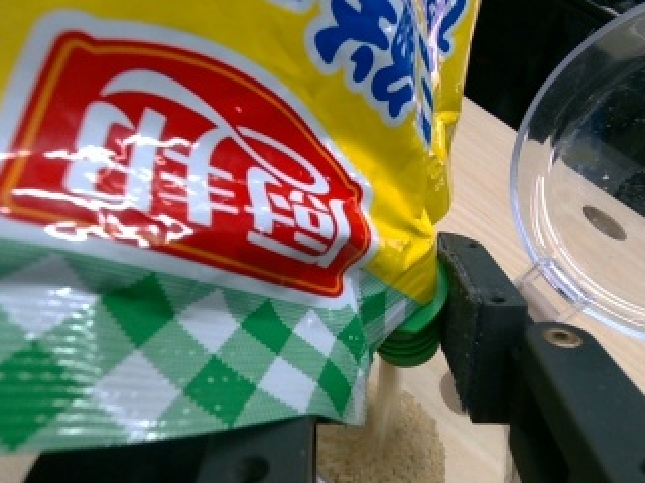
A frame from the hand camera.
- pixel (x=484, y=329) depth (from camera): 7.3 centimeters
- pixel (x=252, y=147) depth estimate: 5.9 centimeters
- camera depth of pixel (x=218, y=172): 5.6 centimeters
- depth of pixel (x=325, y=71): 6.3 centimeters
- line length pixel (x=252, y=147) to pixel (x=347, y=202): 1.7 centimeters
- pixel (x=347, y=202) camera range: 6.8 centimeters
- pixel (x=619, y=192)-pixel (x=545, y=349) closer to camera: pixel (x=545, y=349)
